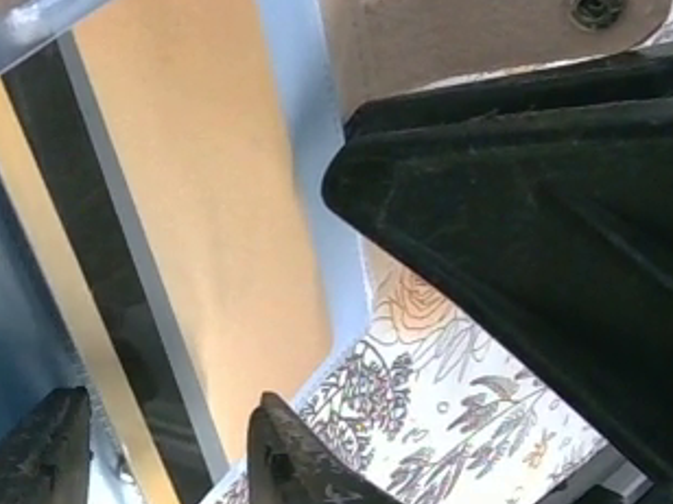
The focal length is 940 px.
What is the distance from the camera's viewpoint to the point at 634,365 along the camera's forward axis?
0.15 m

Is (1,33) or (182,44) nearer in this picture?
(1,33)

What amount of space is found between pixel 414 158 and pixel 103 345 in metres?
0.06

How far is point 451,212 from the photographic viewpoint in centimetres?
15.6

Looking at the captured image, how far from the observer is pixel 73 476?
0.12 meters

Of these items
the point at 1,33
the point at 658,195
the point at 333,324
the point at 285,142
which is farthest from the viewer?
the point at 333,324

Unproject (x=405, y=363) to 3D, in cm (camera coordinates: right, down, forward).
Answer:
(1.6, 2.7, 23.2)

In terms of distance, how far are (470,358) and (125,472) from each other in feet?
0.40

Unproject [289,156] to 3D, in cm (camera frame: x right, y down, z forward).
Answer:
(-0.9, -1.7, 17.0)

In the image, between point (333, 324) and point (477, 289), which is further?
point (333, 324)

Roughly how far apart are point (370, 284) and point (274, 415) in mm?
81

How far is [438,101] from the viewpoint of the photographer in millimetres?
169

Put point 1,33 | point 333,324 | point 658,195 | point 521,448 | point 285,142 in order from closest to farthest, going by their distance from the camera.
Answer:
point 1,33
point 658,195
point 285,142
point 333,324
point 521,448

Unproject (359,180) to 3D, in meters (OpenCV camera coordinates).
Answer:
(0.003, -0.012, 0.158)

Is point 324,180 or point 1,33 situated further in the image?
point 324,180

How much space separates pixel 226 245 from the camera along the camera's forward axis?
0.16 m

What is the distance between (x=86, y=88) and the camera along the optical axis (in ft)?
0.42

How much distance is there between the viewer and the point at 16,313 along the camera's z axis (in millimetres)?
133

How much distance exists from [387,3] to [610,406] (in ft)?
0.28

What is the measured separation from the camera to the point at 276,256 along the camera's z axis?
173 millimetres

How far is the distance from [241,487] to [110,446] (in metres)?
0.04

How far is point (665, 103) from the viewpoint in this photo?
145 millimetres

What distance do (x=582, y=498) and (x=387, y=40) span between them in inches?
8.95
